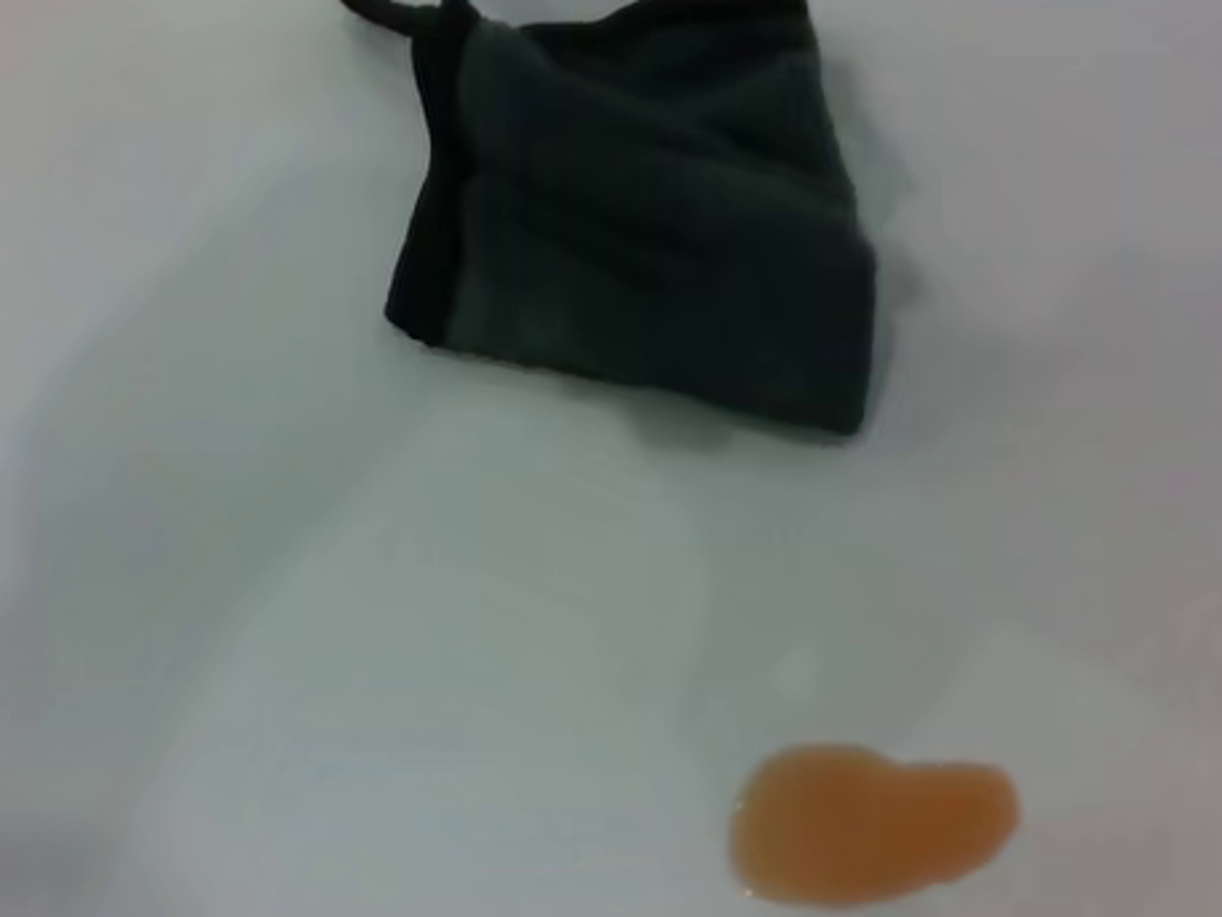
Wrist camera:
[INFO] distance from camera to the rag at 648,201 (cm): 33.5
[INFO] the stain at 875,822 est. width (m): 0.028
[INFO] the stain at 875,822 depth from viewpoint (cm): 29.2
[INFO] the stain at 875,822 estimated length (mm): 50
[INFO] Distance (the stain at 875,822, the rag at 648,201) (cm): 13.5
